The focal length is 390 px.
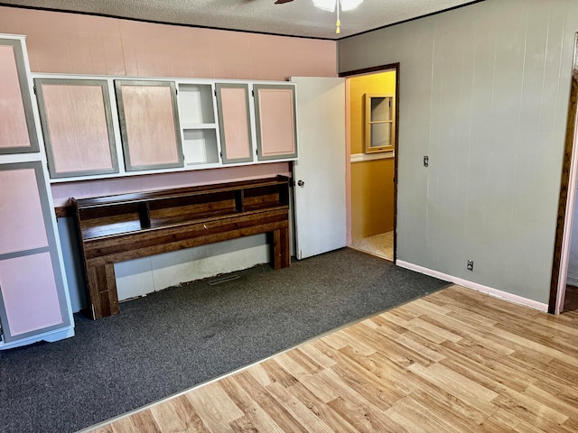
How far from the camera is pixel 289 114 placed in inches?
157

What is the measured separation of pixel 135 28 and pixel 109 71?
433 millimetres

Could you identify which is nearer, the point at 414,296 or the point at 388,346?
the point at 388,346

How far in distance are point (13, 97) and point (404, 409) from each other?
9.79ft

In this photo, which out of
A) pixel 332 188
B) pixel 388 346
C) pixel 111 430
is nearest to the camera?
pixel 111 430

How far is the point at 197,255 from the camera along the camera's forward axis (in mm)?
3914

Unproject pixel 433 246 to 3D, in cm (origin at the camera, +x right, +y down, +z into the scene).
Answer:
(139, 29, 380)

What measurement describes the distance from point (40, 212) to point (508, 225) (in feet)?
11.6

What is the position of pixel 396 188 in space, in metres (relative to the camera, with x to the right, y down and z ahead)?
(1.10, -0.28, 4.05)

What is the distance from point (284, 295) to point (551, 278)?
212 cm

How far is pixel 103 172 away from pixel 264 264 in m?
1.93

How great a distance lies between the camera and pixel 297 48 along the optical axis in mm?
4211

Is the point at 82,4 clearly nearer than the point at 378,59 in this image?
Yes

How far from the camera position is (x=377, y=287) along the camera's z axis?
3652mm

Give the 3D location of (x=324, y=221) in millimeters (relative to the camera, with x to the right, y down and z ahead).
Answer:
(411, 57, 4543)

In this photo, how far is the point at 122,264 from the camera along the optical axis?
3.51 meters

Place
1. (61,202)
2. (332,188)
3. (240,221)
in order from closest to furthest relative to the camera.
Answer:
1. (61,202)
2. (240,221)
3. (332,188)

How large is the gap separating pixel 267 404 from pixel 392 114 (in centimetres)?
411

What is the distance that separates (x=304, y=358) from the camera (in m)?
2.59

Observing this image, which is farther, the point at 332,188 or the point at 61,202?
the point at 332,188

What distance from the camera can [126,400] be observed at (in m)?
2.25

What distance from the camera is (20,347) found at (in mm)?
2859

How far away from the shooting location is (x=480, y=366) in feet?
7.97
